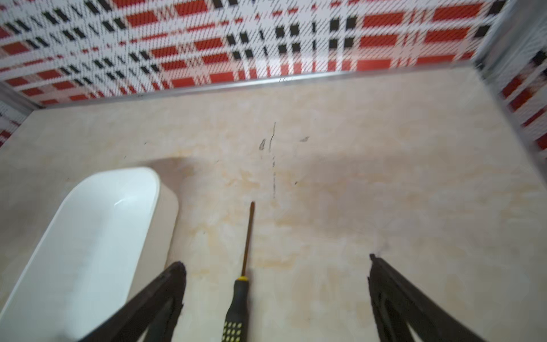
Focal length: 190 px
How much space is there between your fingertips and the screwdriver at 236,308?
Answer: 0.166 m
How much space is there between your fingertips and the bin at 98,225?
Answer: 0.354 m
